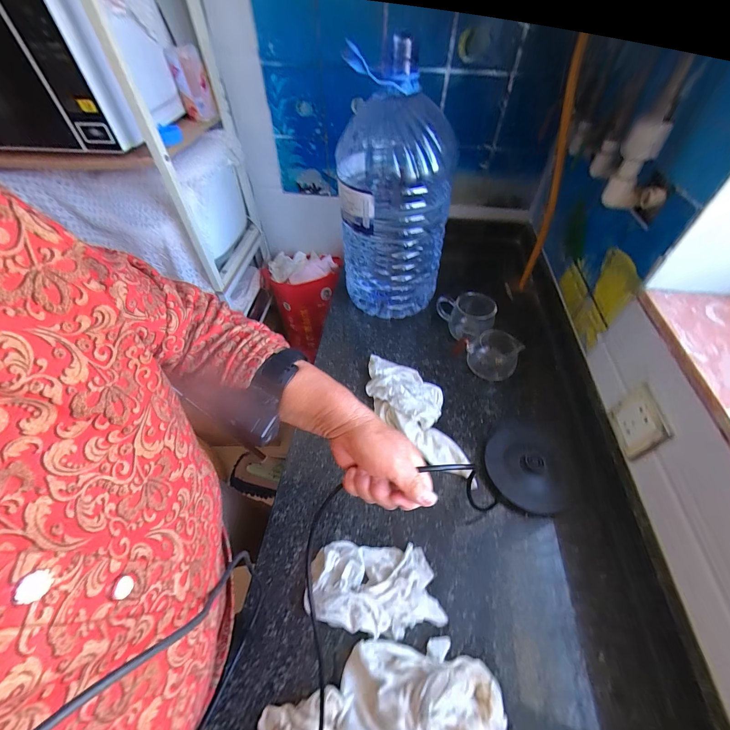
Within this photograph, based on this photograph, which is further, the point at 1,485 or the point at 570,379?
the point at 570,379

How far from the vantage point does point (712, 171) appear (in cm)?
39.5

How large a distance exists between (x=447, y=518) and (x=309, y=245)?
94.1 centimetres

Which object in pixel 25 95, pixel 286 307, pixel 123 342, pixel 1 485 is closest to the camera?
pixel 1 485

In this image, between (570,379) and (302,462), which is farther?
(570,379)

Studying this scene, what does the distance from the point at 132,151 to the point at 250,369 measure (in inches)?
22.91

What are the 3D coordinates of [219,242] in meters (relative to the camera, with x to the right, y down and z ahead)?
(-0.359, -0.303, 0.800)

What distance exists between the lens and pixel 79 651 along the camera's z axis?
5.86 inches

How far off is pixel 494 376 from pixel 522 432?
12.3cm

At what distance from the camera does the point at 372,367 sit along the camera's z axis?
667 mm

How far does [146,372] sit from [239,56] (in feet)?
2.625

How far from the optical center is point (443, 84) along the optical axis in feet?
2.709

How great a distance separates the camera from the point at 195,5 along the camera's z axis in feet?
2.024

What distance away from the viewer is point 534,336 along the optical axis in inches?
29.61

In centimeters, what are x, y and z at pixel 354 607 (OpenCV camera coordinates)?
(-1.3, 30.9, 41.1)

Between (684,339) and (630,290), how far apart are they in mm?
133

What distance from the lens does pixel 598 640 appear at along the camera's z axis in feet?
1.336

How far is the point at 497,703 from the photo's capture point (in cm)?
35.5

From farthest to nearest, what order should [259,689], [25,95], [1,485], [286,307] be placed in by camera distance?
1. [286,307]
2. [25,95]
3. [259,689]
4. [1,485]

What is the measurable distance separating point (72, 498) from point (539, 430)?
0.621 meters

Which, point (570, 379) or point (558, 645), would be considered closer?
point (558, 645)

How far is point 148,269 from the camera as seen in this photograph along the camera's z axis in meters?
0.291

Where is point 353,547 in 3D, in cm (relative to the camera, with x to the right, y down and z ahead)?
(-1.6, 26.2, 46.3)
